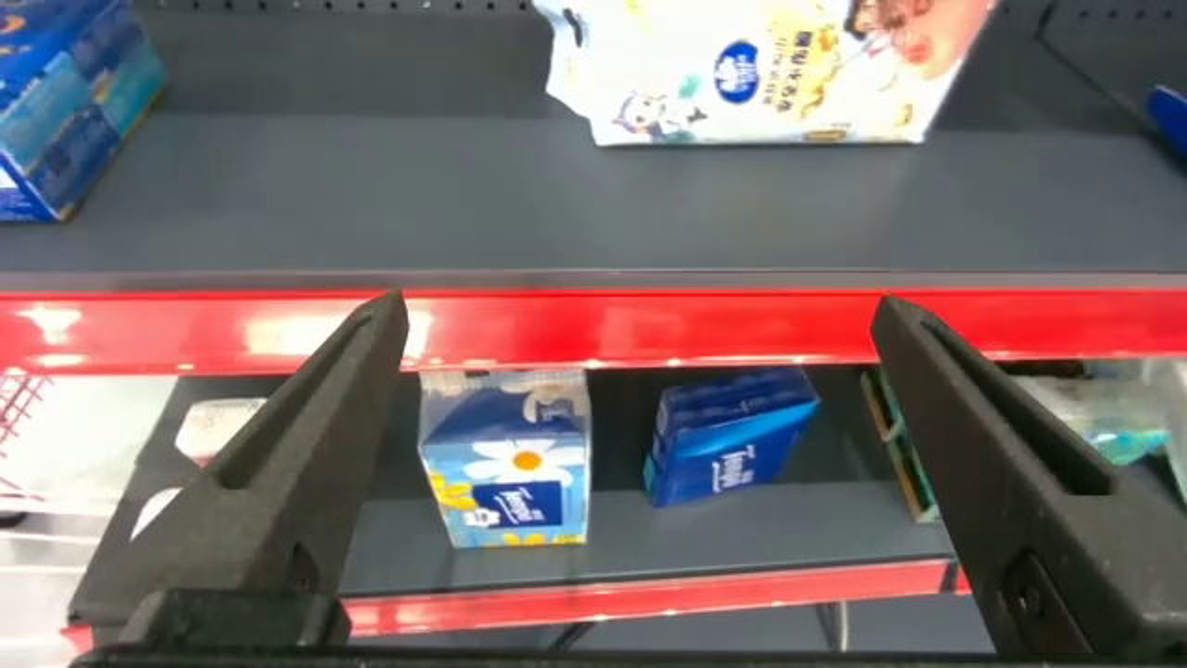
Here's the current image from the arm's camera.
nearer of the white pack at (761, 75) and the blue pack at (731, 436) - the white pack
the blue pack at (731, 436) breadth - 16 cm
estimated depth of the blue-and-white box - 50 cm
